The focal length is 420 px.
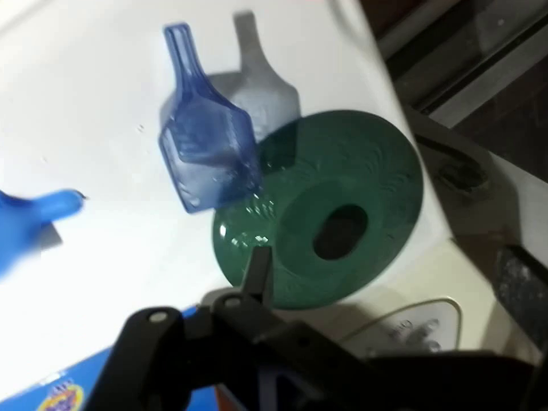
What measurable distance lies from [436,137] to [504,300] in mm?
1108

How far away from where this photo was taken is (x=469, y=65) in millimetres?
1394

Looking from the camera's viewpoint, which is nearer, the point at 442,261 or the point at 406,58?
the point at 442,261

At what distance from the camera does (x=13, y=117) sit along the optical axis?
324 mm

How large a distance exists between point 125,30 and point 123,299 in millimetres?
255

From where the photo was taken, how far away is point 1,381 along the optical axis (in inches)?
17.26

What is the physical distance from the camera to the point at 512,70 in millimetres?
1413

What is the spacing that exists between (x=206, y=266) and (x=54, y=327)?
154mm

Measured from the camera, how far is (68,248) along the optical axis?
0.388 m

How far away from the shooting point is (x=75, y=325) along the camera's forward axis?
430mm

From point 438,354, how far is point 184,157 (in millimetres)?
248

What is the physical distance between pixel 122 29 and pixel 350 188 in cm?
25.0

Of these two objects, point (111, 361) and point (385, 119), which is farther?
point (385, 119)

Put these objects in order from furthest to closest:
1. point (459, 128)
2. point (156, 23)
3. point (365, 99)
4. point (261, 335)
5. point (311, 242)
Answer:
point (459, 128)
point (311, 242)
point (365, 99)
point (156, 23)
point (261, 335)

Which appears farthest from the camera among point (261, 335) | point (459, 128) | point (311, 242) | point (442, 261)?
point (459, 128)

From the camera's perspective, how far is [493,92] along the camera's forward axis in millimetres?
1437

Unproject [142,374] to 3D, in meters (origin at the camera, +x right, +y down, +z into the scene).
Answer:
(-0.027, 0.036, 0.090)

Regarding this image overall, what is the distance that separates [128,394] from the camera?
8.5 centimetres

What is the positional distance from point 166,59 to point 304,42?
0.379 ft

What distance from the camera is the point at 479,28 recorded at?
134.2 centimetres

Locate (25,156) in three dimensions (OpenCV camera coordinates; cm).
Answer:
(-19.0, -3.8, 33.9)

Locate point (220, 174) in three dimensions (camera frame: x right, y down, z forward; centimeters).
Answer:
(-4.2, -2.4, 33.1)

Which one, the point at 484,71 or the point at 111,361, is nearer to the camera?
the point at 111,361
